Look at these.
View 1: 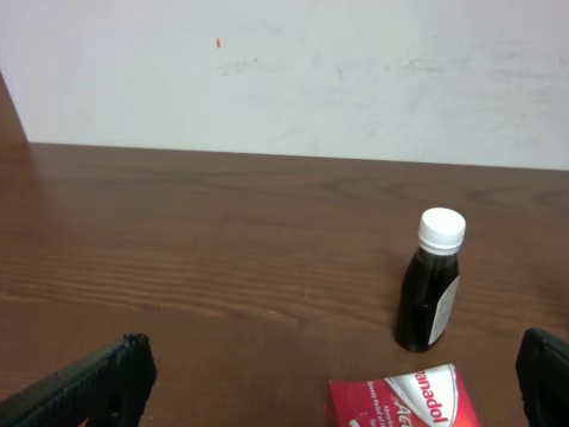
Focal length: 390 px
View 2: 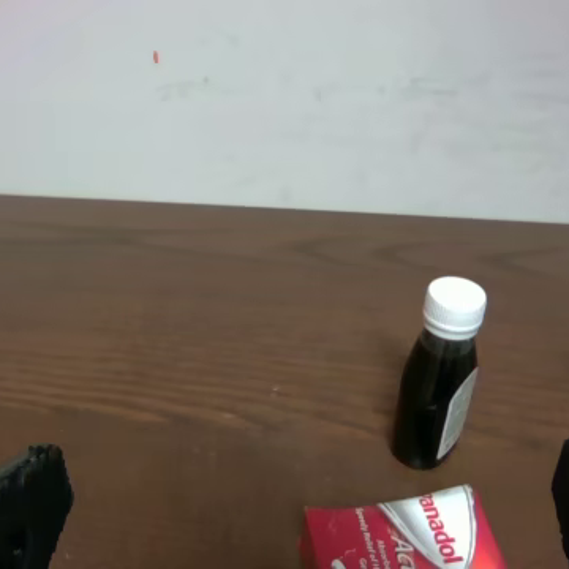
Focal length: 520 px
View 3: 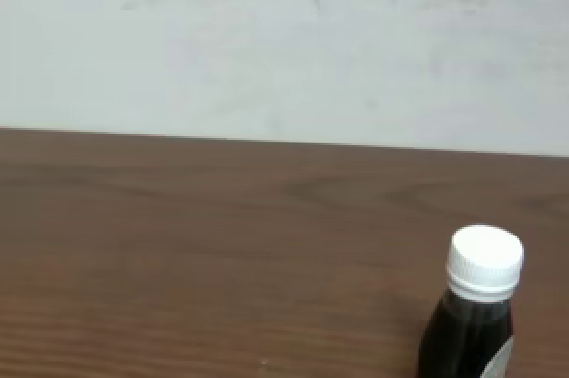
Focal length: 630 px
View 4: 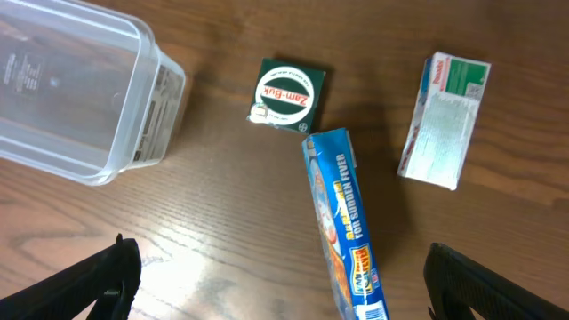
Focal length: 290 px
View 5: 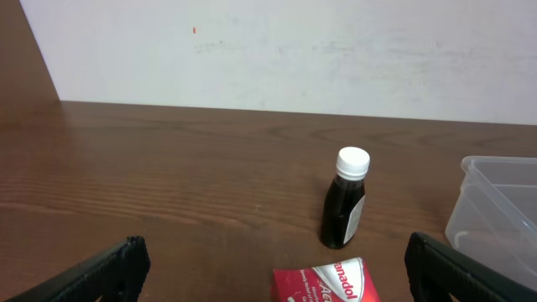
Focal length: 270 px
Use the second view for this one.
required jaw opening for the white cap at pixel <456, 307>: 2.9 cm
